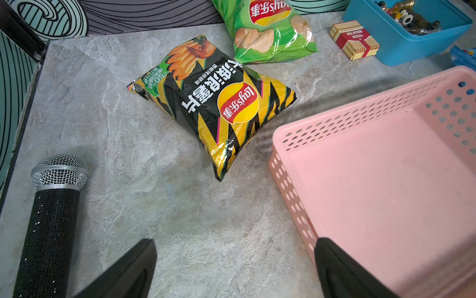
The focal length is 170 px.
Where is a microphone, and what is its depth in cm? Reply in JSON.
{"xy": [55, 206], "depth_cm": 18.3}
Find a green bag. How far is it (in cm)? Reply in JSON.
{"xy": [268, 30], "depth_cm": 29.1}
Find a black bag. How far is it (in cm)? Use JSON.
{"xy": [219, 108], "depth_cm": 22.1}
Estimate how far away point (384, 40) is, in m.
0.353
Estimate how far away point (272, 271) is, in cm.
20.7
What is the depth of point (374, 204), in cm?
24.3
